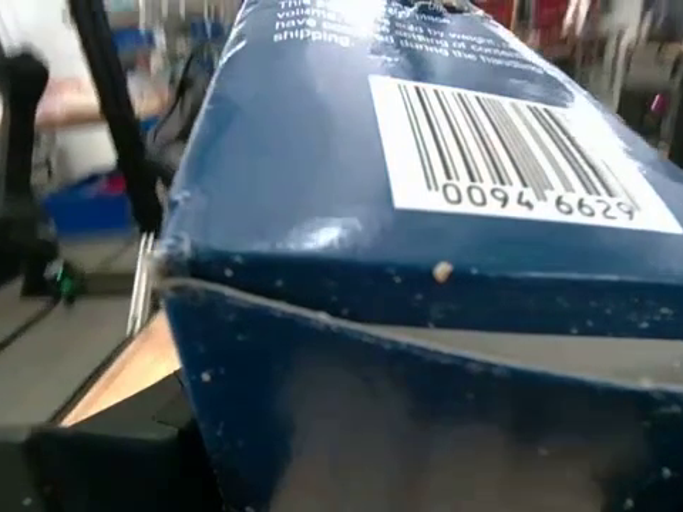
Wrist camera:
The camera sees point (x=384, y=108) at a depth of 7.0 cm.
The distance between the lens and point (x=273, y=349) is 5.0 cm.
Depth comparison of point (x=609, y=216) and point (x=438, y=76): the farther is point (x=438, y=76).
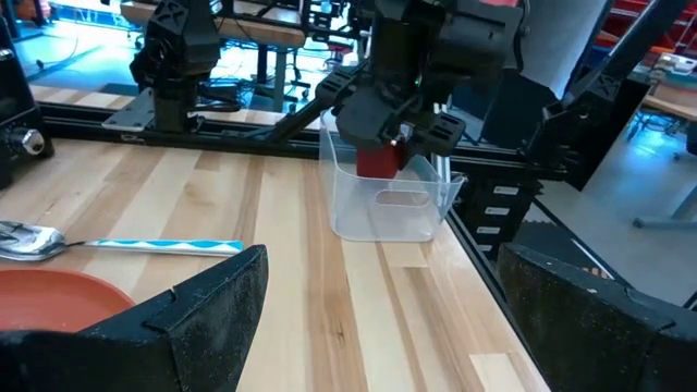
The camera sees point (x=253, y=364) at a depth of 24.1 cm.
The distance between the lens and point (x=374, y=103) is 35.0 cm.
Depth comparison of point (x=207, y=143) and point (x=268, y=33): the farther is point (x=268, y=33).
